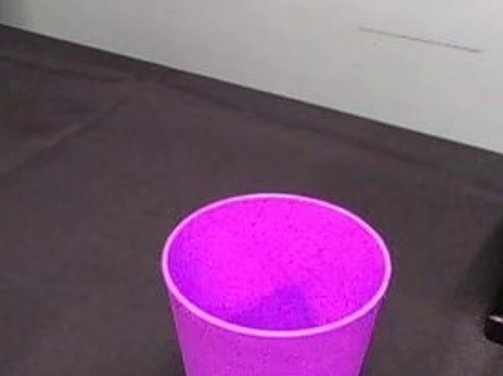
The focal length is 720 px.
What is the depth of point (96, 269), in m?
0.329
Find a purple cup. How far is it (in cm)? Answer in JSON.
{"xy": [278, 278], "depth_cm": 23.9}
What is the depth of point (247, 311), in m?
0.246
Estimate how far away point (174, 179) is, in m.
0.391
